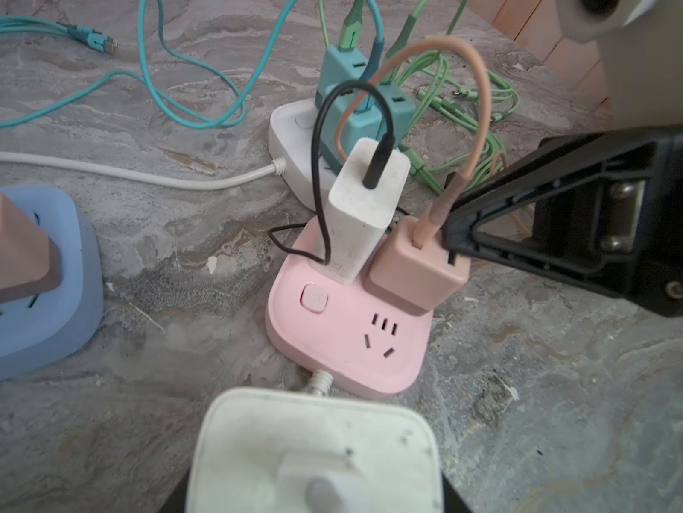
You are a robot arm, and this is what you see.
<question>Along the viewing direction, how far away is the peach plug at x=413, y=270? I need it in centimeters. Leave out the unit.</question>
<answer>15.1</answer>
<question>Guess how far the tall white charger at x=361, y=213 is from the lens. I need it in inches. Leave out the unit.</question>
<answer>5.3</answer>
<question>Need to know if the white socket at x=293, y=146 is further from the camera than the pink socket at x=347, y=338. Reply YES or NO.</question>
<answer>YES</answer>
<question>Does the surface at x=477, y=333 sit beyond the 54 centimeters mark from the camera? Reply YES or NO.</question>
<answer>NO</answer>
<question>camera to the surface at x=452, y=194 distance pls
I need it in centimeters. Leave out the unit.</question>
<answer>12.6</answer>
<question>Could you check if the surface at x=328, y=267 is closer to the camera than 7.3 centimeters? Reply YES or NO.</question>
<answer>NO</answer>
